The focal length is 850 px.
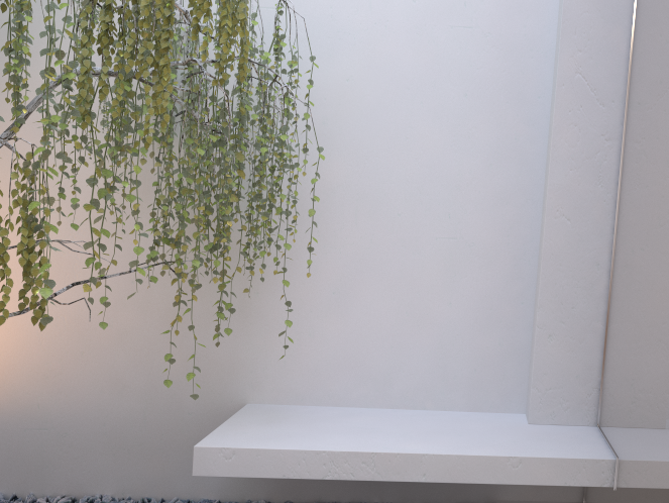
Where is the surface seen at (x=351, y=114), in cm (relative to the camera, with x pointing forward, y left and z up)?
(366, -7, 56)

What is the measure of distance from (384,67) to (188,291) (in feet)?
3.97

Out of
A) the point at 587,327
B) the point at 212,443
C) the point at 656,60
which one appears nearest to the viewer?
the point at 656,60

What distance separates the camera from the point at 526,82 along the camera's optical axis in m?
3.54

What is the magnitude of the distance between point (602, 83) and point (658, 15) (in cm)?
55

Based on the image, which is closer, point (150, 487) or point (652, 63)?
point (652, 63)

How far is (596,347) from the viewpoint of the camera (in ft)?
11.0

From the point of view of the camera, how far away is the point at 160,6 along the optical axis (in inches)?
99.1

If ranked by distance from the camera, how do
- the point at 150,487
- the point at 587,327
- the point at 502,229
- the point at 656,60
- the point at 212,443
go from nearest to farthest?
1. the point at 656,60
2. the point at 212,443
3. the point at 587,327
4. the point at 502,229
5. the point at 150,487

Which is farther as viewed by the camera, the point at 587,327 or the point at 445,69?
the point at 445,69

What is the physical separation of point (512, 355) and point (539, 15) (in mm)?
1439

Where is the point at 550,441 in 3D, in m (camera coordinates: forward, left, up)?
(3.12, -0.81, -0.72)

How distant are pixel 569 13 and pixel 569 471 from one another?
179 centimetres

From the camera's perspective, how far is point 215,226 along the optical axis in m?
3.76

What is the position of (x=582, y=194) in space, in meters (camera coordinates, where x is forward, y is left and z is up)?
(3.34, -0.97, 0.24)

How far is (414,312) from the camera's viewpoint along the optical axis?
12.0ft

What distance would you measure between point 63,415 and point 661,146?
264 cm

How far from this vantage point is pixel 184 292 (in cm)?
361

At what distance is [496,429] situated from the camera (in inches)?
130

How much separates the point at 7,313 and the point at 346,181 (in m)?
1.56

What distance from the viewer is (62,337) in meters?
3.87

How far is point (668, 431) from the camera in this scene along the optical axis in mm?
2155

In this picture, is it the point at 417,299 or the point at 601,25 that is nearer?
the point at 601,25
